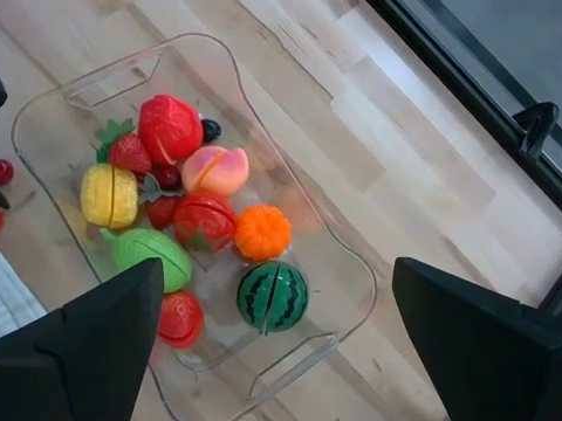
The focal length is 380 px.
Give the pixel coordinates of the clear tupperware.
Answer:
(214, 318)

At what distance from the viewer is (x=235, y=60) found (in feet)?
1.346

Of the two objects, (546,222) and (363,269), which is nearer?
(363,269)

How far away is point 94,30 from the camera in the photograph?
14.81 inches

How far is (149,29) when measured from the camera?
0.392 m

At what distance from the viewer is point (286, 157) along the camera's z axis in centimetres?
40.2

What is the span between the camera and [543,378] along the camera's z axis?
0.211ft

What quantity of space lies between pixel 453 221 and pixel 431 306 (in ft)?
1.243

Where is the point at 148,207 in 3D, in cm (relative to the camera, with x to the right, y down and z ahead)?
(-11.4, -0.3, 32.0)

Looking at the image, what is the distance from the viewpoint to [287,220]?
0.353 metres

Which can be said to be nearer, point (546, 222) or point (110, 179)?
point (110, 179)

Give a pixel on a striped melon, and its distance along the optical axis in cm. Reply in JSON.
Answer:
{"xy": [273, 296], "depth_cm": 30.5}

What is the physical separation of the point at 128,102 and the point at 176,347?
0.239 meters

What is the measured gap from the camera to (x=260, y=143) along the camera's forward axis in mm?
398

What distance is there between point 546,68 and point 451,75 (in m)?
1.690

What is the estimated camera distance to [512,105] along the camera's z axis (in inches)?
65.50

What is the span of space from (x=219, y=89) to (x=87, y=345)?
370mm

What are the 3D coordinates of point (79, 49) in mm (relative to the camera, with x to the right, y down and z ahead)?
(-203, -162, 368)

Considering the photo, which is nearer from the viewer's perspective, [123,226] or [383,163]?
[123,226]
